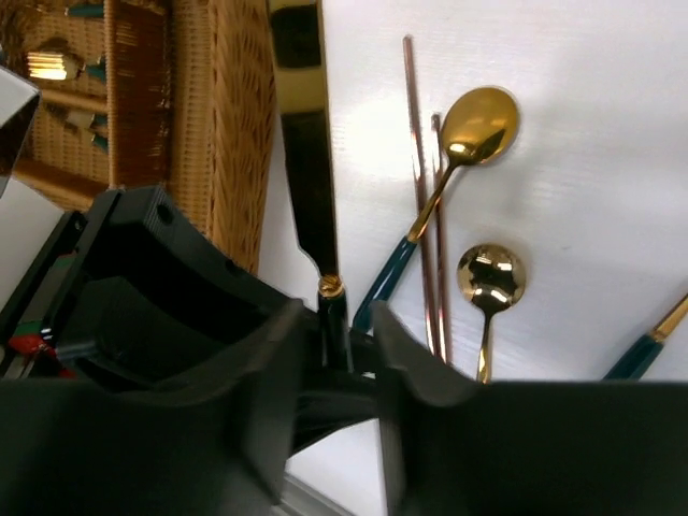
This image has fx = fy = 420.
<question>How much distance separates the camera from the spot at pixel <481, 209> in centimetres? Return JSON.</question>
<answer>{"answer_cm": 25.5}</answer>
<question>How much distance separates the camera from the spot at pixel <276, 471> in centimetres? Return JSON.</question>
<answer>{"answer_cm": 8.4}</answer>
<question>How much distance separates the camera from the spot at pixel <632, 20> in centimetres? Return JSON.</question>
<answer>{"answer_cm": 20.1}</answer>
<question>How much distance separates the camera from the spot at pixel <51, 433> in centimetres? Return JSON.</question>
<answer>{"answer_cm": 3.2}</answer>
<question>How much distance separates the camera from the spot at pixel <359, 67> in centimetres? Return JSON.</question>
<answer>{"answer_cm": 27.9}</answer>
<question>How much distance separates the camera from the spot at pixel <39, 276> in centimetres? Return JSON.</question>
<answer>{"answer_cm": 11.5}</answer>
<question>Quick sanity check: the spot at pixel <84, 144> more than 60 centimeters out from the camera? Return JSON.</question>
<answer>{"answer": false}</answer>
